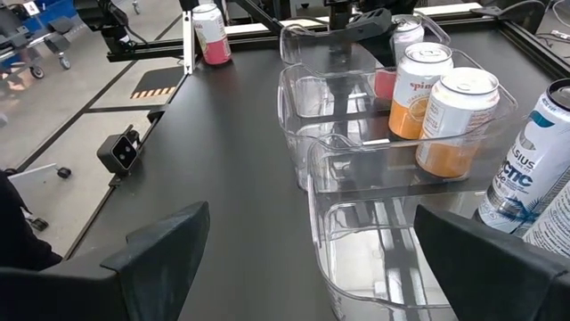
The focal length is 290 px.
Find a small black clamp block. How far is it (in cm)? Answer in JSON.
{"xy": [118, 152], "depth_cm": 43.7}
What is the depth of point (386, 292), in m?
0.279
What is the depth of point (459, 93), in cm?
29.6
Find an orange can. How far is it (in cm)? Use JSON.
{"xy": [426, 62], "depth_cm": 34.6}
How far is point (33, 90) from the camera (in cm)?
277.8
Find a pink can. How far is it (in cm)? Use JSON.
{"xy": [207, 13], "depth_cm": 64.9}
